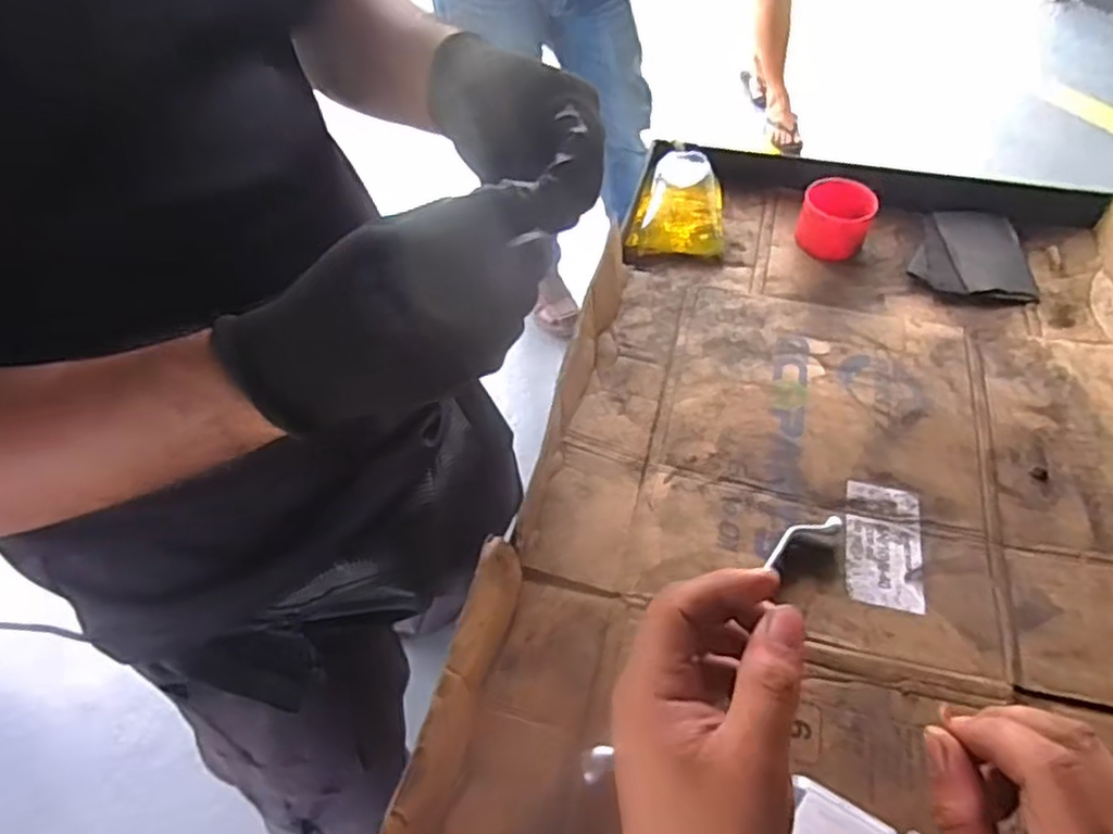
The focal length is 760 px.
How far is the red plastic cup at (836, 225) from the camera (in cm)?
73.2
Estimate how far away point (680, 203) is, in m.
0.745
